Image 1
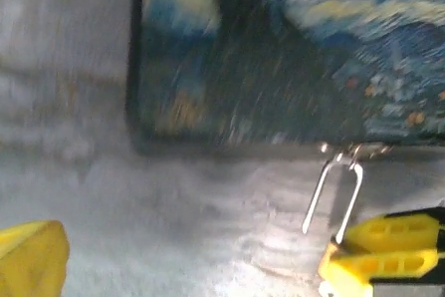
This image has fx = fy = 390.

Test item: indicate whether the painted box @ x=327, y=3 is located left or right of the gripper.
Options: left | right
right
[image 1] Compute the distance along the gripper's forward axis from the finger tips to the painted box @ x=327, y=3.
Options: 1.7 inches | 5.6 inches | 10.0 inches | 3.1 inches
5.6 inches
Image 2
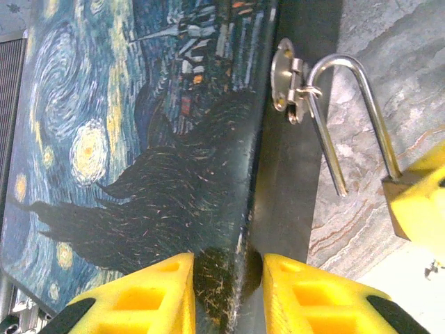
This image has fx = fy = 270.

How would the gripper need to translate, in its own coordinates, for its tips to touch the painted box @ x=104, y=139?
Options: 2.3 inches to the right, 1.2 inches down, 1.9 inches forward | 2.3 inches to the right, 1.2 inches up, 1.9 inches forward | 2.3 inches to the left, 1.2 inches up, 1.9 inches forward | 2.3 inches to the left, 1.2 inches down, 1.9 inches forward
2.3 inches to the left, 1.2 inches up, 1.9 inches forward
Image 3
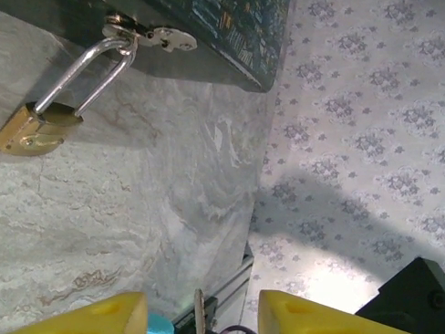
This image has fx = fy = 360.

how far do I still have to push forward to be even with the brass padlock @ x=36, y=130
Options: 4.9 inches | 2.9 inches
2.9 inches
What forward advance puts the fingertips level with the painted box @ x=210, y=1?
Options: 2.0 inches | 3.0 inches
3.0 inches
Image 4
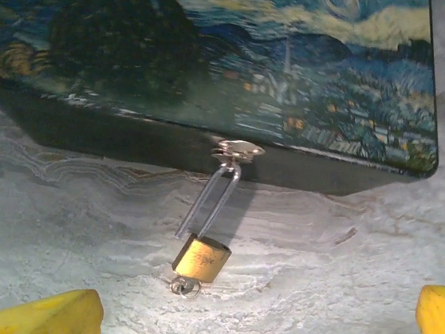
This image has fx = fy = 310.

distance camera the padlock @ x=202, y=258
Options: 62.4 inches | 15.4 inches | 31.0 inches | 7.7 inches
7.7 inches
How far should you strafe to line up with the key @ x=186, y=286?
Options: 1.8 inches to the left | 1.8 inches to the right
1.8 inches to the left
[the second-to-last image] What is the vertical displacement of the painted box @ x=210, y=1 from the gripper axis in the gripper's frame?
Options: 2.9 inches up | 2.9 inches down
2.9 inches up
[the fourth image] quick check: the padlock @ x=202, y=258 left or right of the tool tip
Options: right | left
left
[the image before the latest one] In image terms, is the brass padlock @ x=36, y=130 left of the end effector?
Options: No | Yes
Yes
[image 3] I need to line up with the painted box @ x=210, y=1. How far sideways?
0.1 inches to the right
